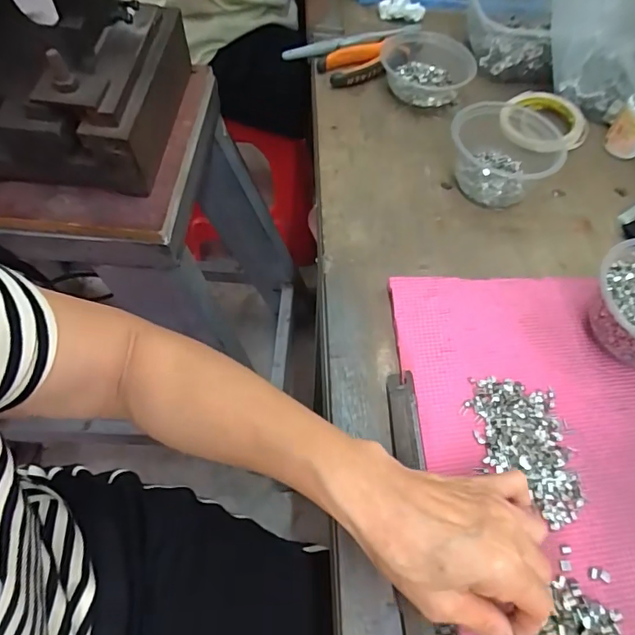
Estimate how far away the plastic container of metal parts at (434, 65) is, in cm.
59.6
